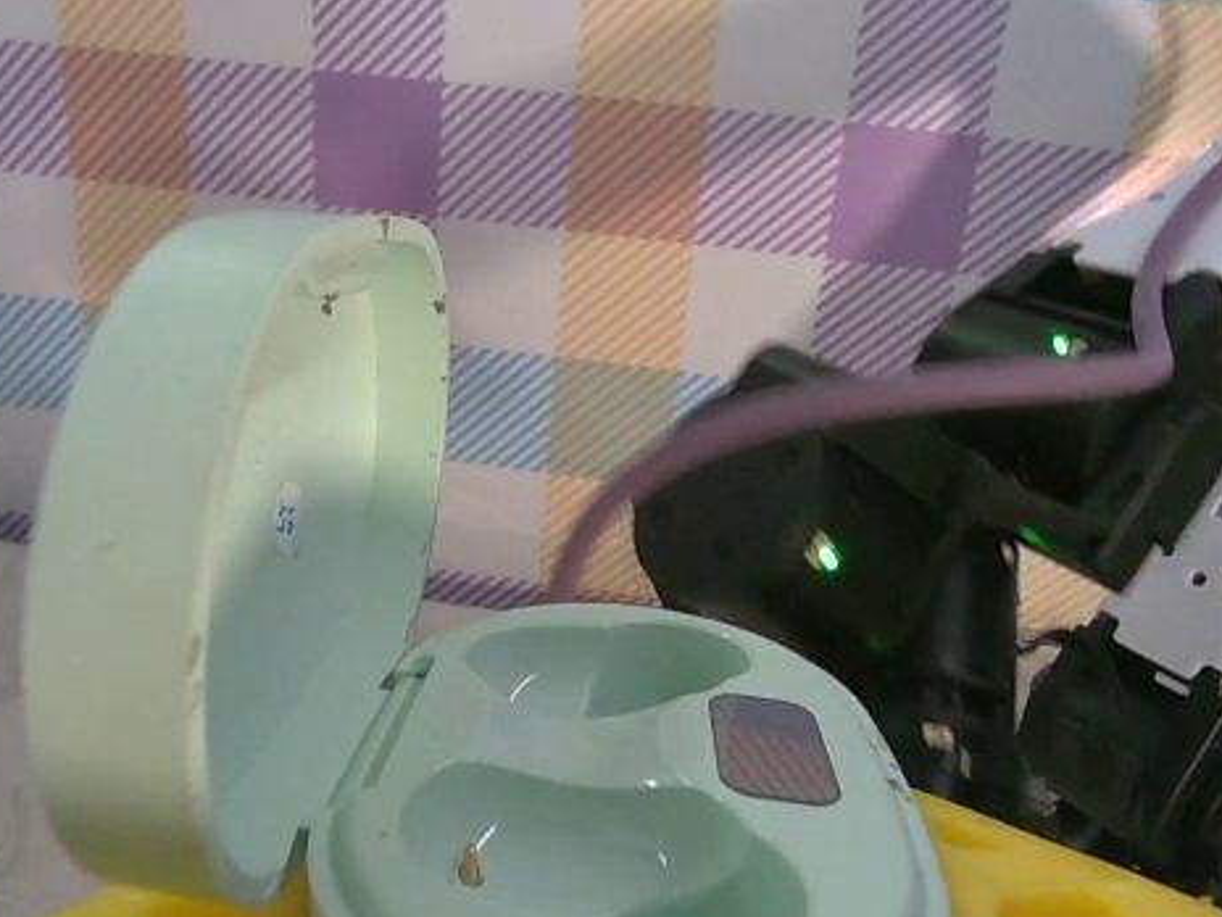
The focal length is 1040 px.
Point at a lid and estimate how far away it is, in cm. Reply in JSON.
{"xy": [180, 704], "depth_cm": 5.4}
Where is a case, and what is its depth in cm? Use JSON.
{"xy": [614, 849], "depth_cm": 7.1}
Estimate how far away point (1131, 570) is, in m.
0.27
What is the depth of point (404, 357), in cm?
10.2
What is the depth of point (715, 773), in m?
0.07
